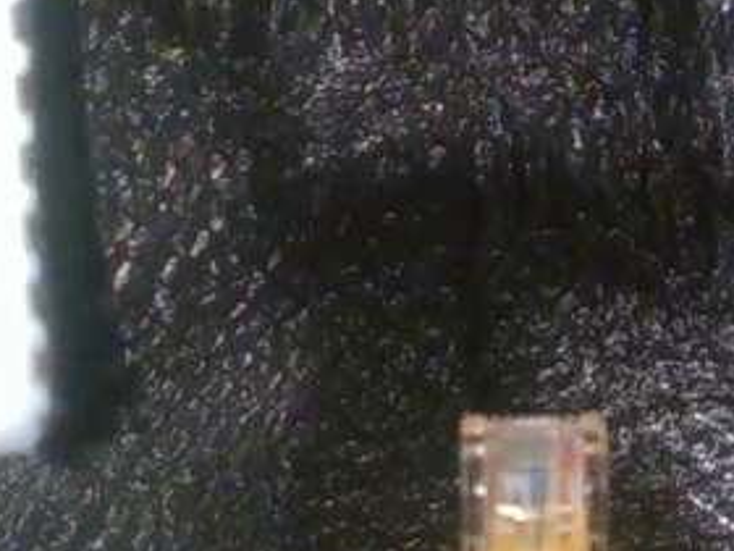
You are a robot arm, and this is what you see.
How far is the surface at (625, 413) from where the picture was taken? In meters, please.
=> approx. 0.401 m
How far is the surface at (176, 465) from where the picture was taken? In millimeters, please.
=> approx. 415 mm
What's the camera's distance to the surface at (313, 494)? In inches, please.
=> approx. 16.1 in
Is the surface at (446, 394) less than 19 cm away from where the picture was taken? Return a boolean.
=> false
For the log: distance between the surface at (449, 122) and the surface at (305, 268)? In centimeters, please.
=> approx. 5.3 cm
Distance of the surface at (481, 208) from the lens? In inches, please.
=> approx. 16.3 in
